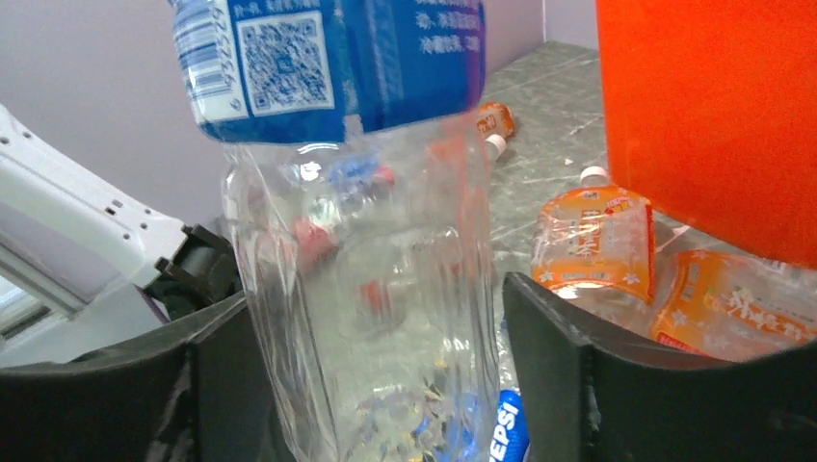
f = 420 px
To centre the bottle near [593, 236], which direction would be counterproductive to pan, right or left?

left

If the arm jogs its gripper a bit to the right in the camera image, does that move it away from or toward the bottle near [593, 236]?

toward

